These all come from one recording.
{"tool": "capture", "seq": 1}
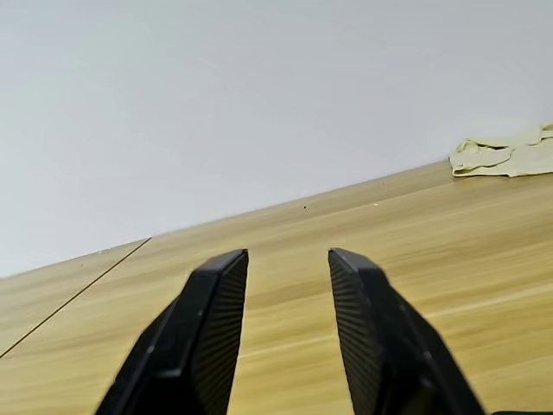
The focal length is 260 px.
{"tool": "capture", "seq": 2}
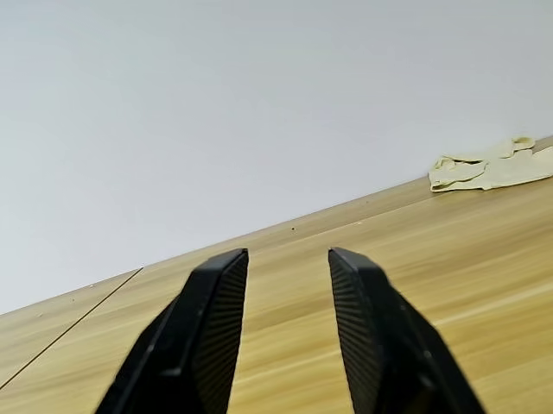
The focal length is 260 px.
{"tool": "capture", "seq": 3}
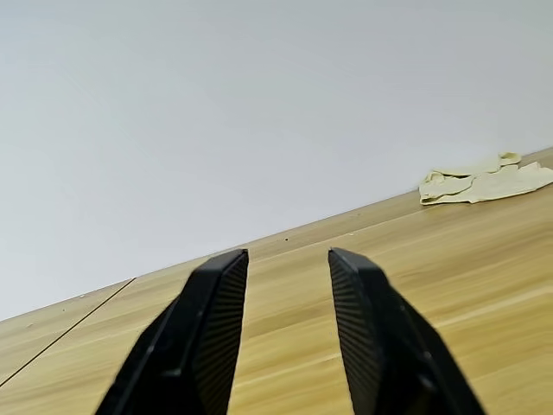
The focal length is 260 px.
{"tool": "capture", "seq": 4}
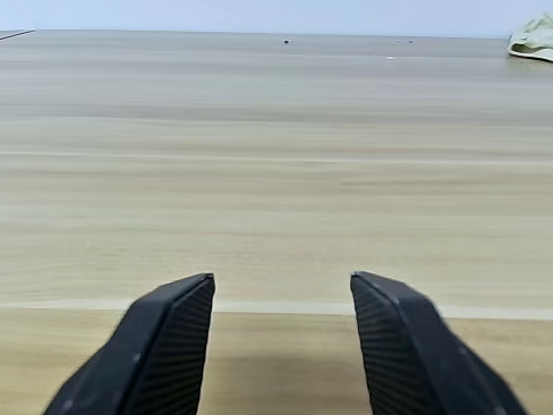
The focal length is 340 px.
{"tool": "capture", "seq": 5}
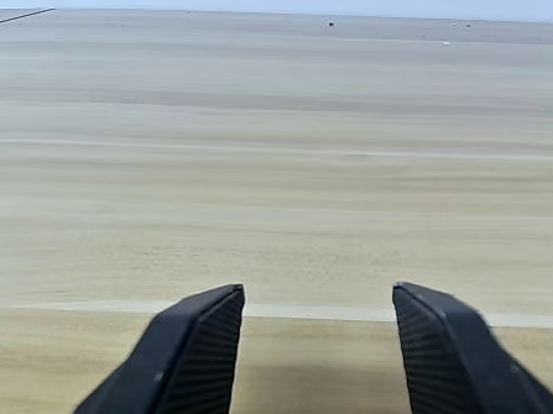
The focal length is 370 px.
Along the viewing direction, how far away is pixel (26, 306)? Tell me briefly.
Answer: Roughly 14.2cm from the viewpoint.
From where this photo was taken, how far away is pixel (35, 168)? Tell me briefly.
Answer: Close to 22.6cm.
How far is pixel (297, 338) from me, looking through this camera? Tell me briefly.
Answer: Close to 12.0cm.
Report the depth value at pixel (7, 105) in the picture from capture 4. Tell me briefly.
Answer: 31.8cm or so.
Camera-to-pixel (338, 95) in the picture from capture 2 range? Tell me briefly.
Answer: The depth is 56.5cm.
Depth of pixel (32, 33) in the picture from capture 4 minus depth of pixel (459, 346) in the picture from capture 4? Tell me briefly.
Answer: By about 52.0cm.
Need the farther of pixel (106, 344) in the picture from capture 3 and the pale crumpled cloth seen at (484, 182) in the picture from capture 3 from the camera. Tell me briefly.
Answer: The pale crumpled cloth seen at (484, 182) in the picture from capture 3 is further away.
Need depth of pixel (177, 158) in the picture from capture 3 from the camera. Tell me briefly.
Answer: It's roughly 59.8cm from the lens.
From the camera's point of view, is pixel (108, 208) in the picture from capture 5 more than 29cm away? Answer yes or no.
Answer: No
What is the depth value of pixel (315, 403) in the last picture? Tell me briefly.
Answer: It's 9.7cm away.
